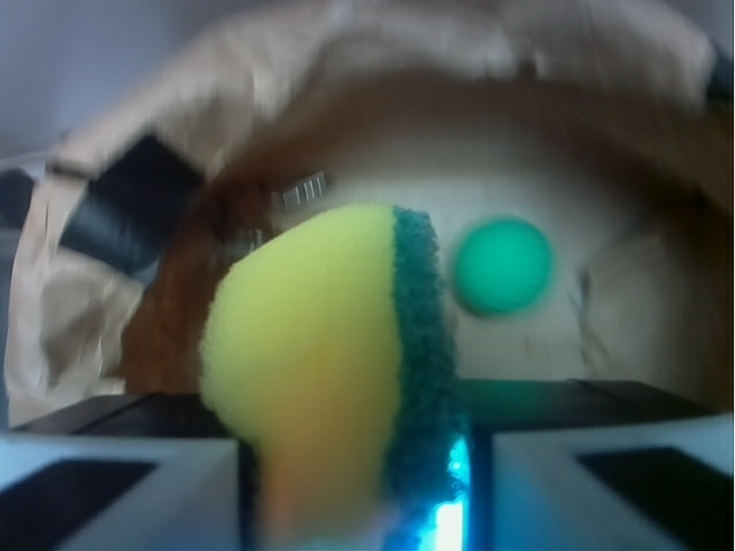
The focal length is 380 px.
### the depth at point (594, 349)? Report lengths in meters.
It's roughly 0.175m from the lens.

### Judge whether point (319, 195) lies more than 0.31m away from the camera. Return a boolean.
false

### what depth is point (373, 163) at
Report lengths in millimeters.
It's roughly 184mm from the lens.

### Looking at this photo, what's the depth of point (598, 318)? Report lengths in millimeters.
Looks like 175mm.

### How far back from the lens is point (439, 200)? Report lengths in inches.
About 7.3in.

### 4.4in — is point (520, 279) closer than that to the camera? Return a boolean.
false

